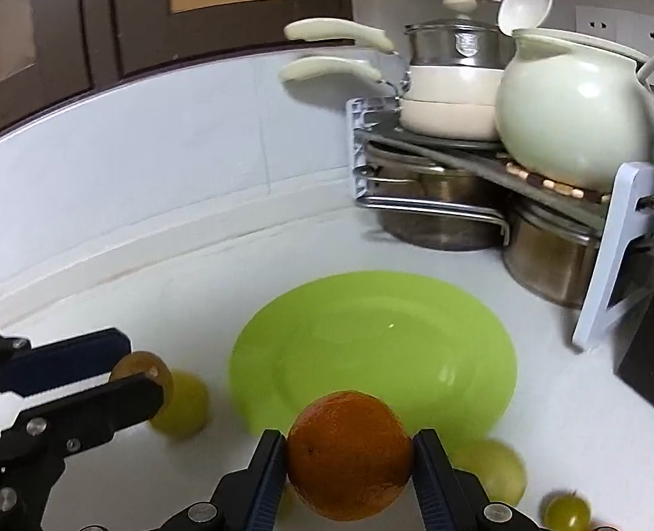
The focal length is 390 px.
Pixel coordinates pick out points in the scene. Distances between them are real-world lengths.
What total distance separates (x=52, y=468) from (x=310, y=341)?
0.826 ft

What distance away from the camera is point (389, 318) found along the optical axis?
0.339 meters

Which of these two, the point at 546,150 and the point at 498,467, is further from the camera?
the point at 546,150

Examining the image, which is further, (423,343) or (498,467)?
(423,343)

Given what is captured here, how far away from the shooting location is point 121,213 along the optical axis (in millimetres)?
468

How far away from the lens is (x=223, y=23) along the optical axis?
1.540 feet

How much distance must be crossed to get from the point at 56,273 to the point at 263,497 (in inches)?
20.06

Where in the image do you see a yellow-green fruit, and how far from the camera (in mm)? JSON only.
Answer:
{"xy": [185, 405], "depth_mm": 233}

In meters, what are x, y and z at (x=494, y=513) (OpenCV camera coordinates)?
(0.035, 0.050, 0.063)

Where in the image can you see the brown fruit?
(144,370)

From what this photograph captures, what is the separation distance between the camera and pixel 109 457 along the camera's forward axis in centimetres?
23.2

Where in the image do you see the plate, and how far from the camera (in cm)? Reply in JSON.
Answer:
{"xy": [375, 336], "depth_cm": 32.0}

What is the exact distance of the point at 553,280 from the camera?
33.4 cm

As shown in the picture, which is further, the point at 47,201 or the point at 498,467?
the point at 47,201

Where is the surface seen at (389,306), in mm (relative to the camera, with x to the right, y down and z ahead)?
(57, 37, 351)

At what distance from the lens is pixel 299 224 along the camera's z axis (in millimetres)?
554

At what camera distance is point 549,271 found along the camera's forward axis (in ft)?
1.095

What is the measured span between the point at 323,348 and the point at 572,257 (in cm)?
24.3

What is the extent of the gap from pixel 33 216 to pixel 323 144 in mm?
419

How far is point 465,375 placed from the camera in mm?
265
